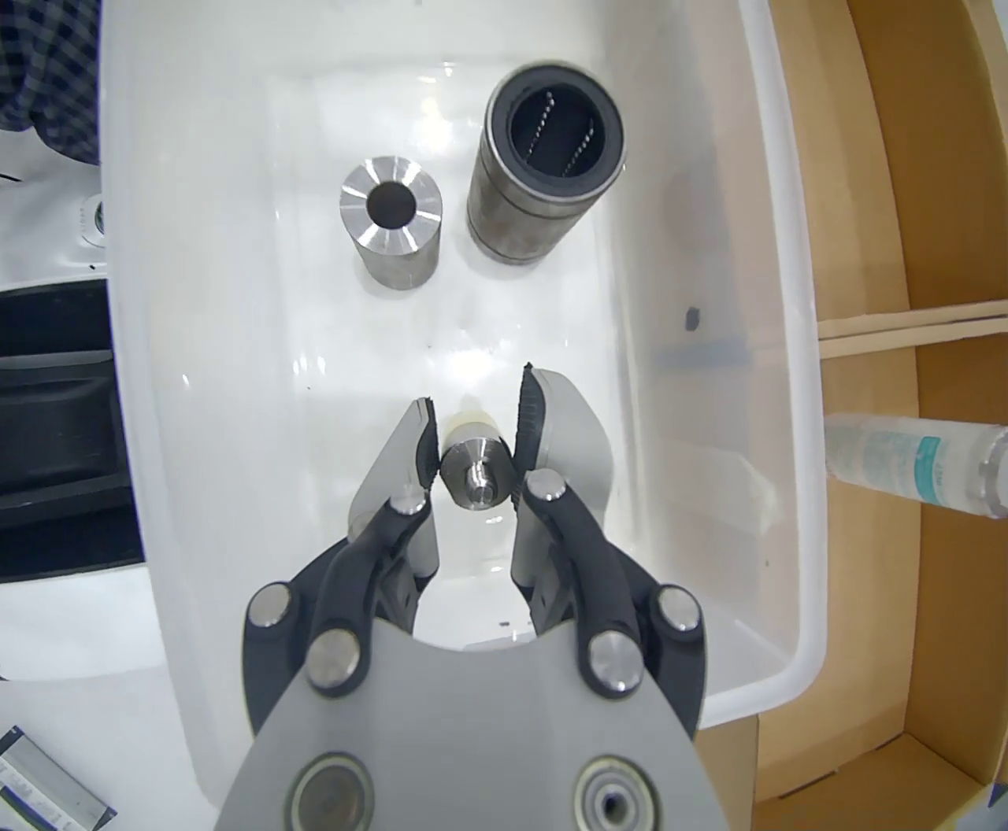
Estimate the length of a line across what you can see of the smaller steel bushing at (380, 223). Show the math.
Real span ≈ 3.5 cm
Edges: (343, 223), (440, 223)
Apparent span = 440 − 343 = 97 px
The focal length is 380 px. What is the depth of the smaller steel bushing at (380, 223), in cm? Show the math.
Distance = focal length × real span ÷ apparent span = 380 × 3.5 ÷ 97 = 13.7 cm
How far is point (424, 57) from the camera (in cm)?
17.9
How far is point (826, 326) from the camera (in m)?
0.148
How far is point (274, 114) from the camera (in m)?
0.175
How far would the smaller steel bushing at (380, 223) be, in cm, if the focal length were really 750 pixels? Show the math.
Distance = focal length × real span ÷ apparent span = 750 × 3.5 ÷ 97 = 27.1 cm
